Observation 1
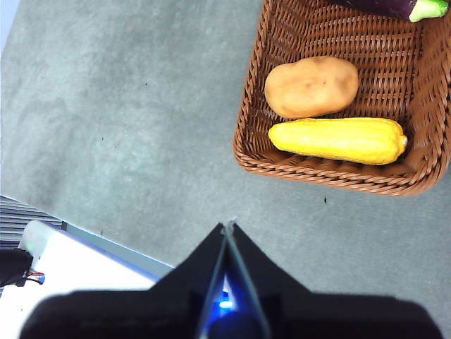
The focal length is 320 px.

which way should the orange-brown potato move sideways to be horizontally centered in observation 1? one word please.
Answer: left
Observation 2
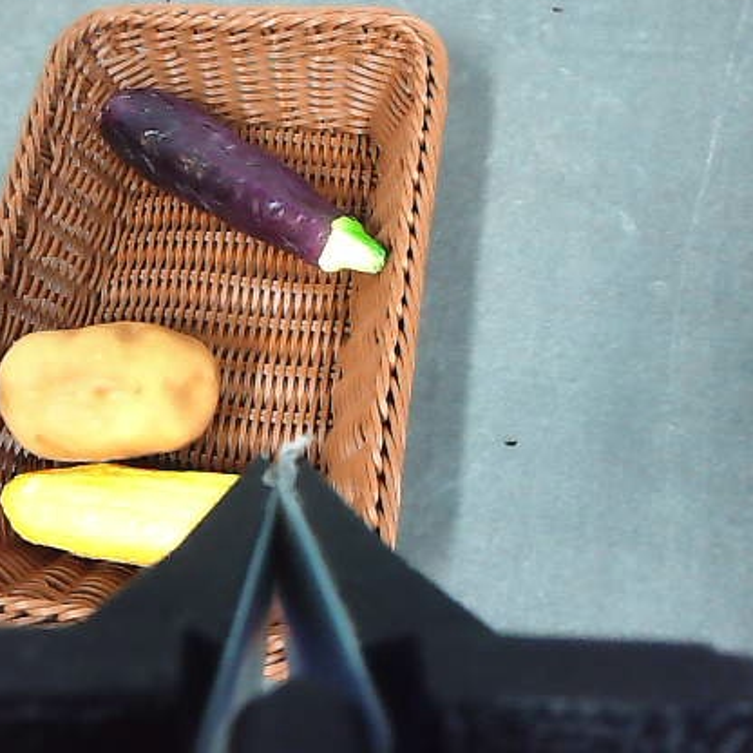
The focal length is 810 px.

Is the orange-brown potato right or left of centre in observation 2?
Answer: left
